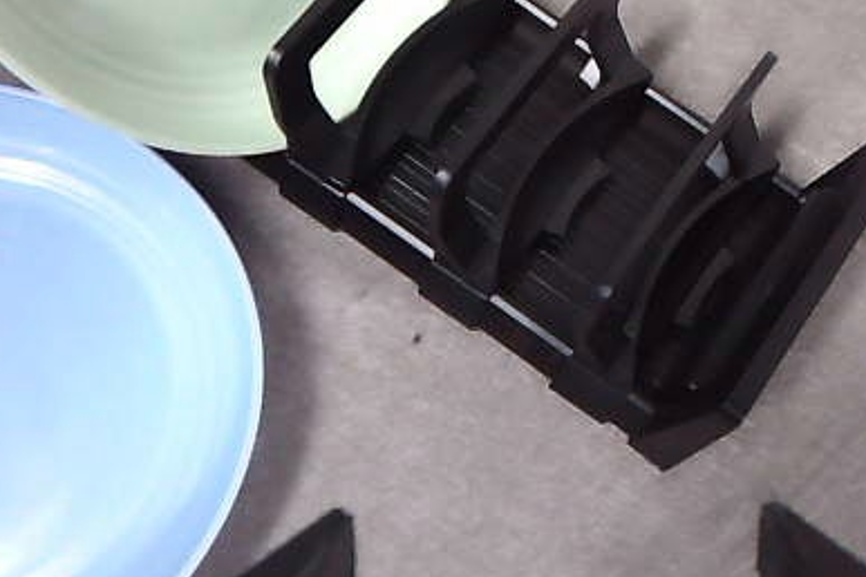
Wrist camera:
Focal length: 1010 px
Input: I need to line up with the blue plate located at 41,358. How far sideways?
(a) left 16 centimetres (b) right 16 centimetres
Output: a
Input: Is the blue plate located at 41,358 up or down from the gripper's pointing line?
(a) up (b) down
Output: b
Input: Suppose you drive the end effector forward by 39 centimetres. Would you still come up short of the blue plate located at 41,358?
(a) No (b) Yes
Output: a
